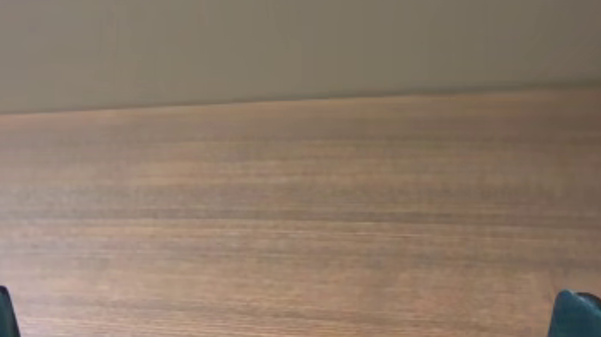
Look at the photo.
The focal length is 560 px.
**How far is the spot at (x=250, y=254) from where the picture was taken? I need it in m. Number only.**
0.418

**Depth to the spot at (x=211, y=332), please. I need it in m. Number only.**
0.358

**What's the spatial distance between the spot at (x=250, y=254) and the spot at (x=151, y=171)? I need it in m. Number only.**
0.179

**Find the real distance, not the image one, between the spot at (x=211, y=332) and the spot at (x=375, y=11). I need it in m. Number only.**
0.365

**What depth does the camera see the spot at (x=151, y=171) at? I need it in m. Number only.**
0.546

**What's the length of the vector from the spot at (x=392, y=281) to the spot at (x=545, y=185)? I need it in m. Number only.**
0.161

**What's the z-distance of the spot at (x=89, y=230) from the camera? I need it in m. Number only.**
0.473

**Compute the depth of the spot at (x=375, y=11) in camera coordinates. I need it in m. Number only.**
0.569

